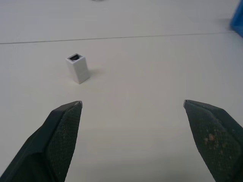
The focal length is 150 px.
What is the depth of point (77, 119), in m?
0.092
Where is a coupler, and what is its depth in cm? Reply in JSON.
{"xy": [77, 68], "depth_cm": 18.8}
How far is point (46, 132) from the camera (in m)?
0.063
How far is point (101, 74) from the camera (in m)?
0.210
